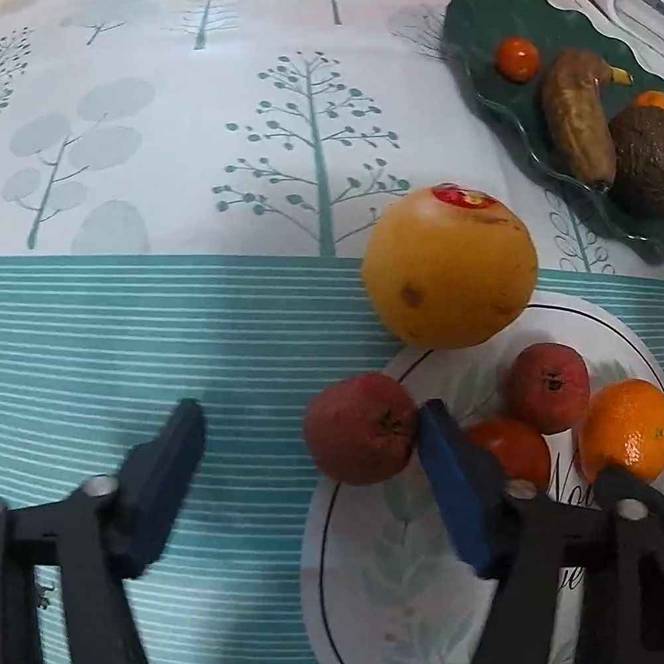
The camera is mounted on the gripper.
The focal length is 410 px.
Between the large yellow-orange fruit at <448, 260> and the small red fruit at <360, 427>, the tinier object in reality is the small red fruit.
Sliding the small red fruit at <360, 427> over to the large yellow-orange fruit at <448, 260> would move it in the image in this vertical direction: up.
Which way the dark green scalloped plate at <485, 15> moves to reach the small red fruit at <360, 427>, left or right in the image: left.
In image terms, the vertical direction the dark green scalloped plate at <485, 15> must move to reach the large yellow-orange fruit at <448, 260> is down.
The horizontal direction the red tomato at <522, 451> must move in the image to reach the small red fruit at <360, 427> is left.
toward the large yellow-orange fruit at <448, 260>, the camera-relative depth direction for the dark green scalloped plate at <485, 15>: closer
